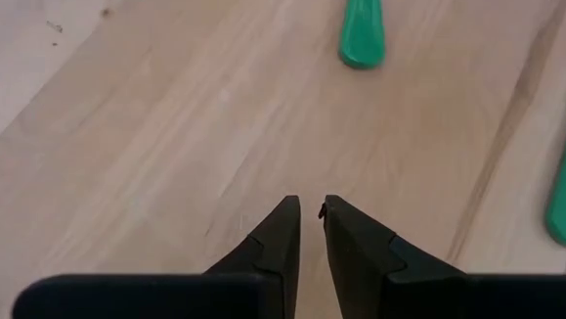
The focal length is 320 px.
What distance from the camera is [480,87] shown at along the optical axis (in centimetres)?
15.7

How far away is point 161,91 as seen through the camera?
0.144 meters

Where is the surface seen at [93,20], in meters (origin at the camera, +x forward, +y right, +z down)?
(0.150, -0.091, -0.067)

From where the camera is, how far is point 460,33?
16.4 cm

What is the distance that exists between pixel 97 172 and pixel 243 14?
0.331 ft

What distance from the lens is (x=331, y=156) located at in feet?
0.465

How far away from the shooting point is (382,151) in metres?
0.144

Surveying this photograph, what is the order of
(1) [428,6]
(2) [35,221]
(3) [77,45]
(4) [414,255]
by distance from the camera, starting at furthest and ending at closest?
1. (1) [428,6]
2. (3) [77,45]
3. (2) [35,221]
4. (4) [414,255]

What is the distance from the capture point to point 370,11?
15.7 cm

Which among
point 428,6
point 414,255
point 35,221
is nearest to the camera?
point 414,255

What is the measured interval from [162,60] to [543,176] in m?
0.187

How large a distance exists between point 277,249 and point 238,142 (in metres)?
0.079

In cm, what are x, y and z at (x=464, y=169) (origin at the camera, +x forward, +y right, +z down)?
(14.5, 8.4, 0.5)

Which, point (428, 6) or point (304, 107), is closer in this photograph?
point (304, 107)

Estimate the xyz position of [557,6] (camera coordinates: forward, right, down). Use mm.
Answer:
(174, 152, -85)

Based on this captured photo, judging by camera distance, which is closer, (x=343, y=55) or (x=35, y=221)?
(x=35, y=221)

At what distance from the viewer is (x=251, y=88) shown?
0.147 m

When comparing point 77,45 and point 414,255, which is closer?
point 414,255

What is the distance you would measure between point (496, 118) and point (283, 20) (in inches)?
4.53

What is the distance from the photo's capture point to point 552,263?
13.6 cm

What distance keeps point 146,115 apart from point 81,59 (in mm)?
42

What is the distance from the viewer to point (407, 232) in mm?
136

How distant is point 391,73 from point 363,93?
0.019 m
